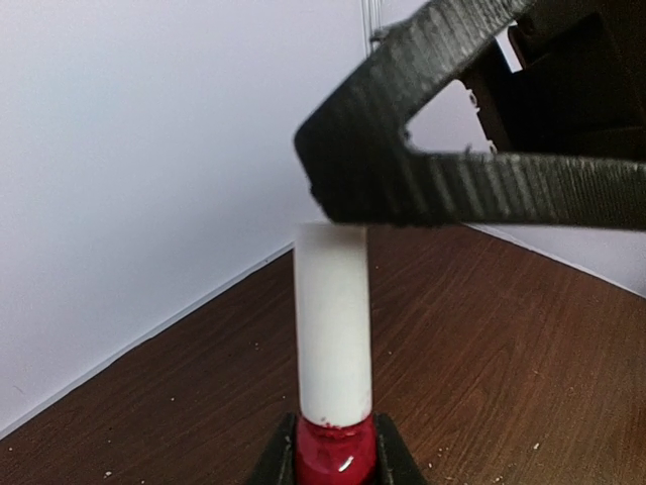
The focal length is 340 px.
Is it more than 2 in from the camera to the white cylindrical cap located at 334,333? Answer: yep
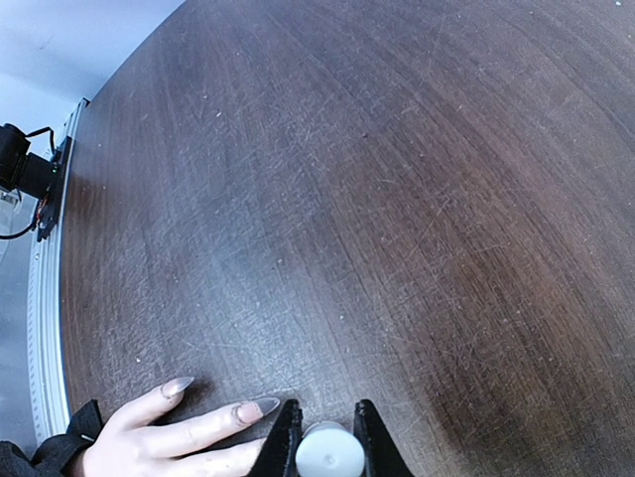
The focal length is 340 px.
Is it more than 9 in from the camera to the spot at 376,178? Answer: nope
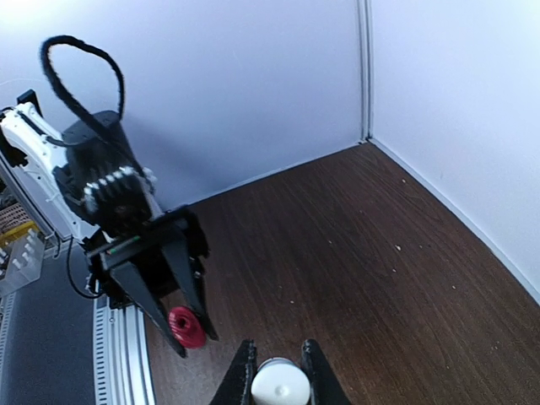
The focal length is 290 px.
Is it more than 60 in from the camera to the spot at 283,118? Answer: nope
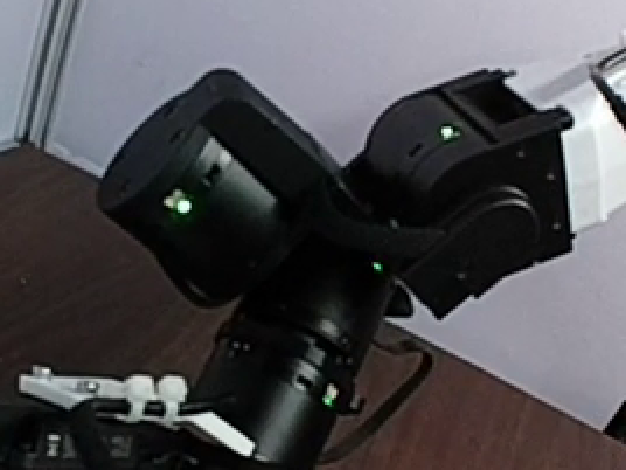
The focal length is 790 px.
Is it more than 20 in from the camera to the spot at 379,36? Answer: yep
